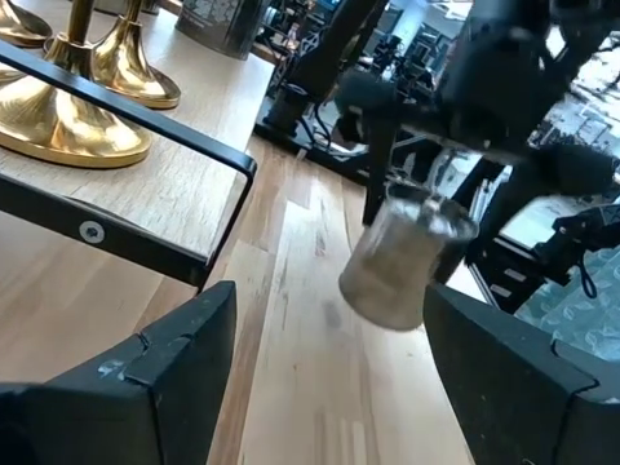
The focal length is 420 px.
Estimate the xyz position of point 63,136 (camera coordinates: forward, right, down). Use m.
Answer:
(0.136, -0.082, -0.032)

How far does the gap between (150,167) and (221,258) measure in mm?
241

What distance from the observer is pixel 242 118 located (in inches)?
10.83

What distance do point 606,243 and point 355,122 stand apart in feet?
2.61

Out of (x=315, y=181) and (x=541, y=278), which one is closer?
(x=315, y=181)

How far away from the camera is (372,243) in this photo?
30.3 cm

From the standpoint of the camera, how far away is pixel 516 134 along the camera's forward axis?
0.907ft

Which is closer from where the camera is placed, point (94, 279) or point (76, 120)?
point (76, 120)

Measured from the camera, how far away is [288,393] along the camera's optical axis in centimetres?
30.0

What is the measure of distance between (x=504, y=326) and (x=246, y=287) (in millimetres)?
313

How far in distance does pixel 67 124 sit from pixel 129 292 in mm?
196

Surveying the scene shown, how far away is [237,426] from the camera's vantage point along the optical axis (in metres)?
0.26

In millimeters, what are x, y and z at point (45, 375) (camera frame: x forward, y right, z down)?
(230, -150, 81)

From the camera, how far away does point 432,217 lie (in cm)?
29.1

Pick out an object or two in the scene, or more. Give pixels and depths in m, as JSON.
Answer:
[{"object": "tin", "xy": [402, 264], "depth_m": 0.293}, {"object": "flared gold bases", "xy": [47, 116], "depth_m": 0.136}]

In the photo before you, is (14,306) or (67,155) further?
(14,306)

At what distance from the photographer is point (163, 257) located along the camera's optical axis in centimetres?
12.8

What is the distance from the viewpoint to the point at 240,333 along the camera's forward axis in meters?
0.33
